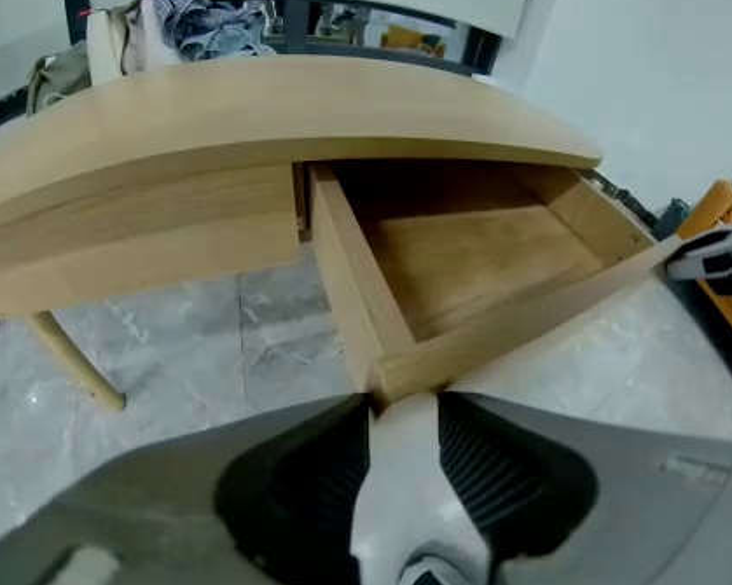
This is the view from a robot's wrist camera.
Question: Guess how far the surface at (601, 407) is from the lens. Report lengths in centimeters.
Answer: 47.5 cm.

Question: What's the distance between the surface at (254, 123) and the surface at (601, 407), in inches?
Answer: I get 32.2 in.

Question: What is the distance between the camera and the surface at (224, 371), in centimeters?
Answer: Looks like 48.5 cm.

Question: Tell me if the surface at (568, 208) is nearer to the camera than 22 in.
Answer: yes

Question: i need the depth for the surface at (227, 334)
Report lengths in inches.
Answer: Around 20.7 in.

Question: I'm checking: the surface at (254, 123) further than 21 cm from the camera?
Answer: no

